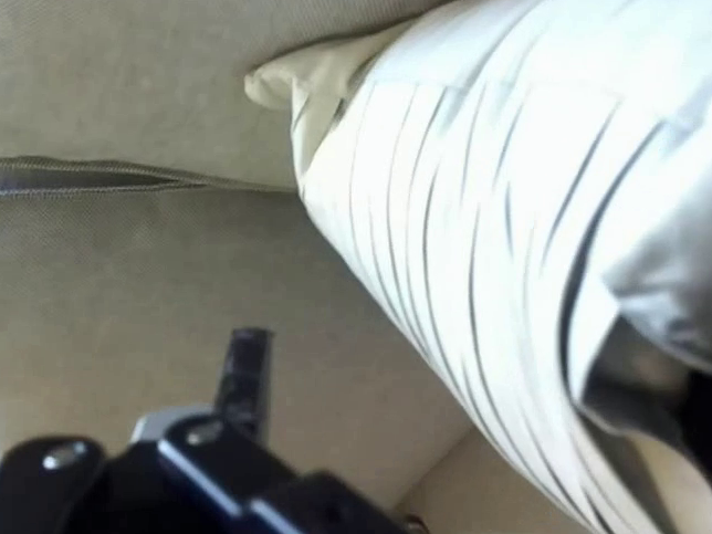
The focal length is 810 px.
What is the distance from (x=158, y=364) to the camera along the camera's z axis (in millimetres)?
448

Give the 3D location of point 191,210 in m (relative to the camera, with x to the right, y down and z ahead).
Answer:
(-0.081, -0.028, 0.397)

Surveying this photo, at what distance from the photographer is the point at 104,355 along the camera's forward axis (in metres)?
0.432

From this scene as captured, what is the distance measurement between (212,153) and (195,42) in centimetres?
7.5

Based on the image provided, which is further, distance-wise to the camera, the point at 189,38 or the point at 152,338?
the point at 152,338

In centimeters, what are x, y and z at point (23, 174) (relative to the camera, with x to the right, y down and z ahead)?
(-15.1, -4.2, 36.2)

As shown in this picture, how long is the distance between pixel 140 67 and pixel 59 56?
0.026 metres

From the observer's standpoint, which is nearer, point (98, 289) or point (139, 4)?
point (139, 4)

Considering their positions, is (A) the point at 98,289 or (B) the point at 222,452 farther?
(A) the point at 98,289

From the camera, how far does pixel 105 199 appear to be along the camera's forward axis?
37.9cm

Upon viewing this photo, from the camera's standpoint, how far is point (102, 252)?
394mm

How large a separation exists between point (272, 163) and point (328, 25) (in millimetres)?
96

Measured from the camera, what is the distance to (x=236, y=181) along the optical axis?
37.4 centimetres

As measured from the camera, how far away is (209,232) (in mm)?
408

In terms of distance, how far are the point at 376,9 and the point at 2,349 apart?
0.280 m

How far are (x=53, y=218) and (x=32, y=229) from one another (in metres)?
0.012

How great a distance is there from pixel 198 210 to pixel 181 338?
0.082 m

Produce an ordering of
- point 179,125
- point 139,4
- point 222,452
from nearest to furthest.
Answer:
point 222,452
point 139,4
point 179,125

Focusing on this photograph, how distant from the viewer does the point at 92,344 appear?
1.394 feet

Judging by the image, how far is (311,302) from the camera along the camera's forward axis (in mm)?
459

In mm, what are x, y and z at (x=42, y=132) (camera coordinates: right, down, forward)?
(-119, -51, 302)

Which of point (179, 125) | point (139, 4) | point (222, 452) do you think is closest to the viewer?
point (222, 452)

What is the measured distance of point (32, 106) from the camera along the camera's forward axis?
28.4 cm
